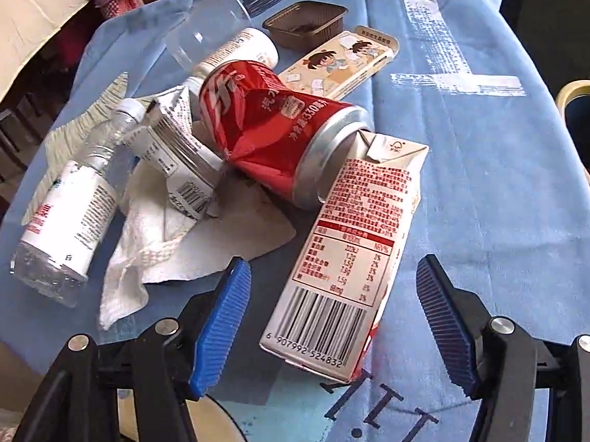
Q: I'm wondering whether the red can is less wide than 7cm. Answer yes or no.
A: yes
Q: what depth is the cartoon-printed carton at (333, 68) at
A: Close to 25.2cm.
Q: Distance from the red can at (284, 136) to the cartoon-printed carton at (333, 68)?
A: About 12.2cm apart.
